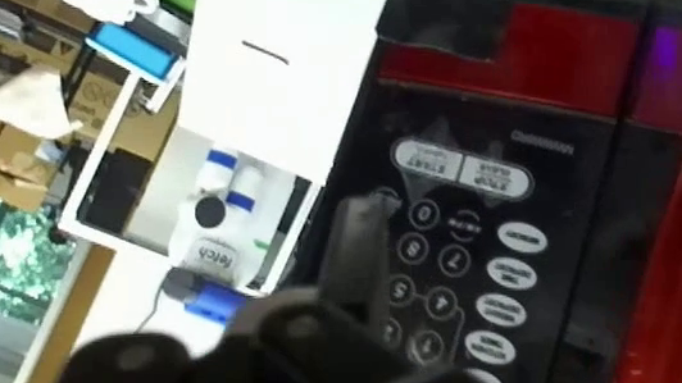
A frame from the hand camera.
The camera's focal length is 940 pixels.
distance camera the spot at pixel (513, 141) About 333 mm.
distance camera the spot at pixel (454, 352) About 326 mm.
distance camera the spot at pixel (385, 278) About 137 mm.
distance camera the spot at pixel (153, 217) About 3449 mm.
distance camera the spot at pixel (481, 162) About 335 mm.
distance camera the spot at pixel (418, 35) About 350 mm.
